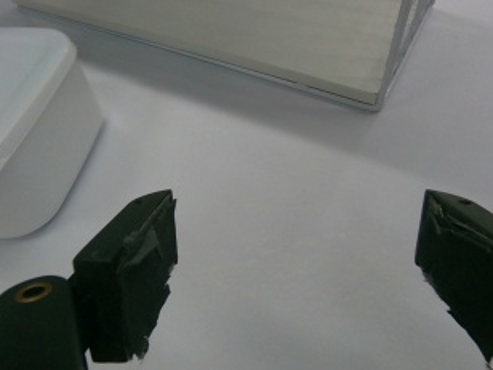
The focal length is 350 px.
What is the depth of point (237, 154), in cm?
23.2
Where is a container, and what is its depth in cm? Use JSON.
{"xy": [16, 116], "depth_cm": 17.3}
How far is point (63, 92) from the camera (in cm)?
20.4
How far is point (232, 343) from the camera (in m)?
0.17
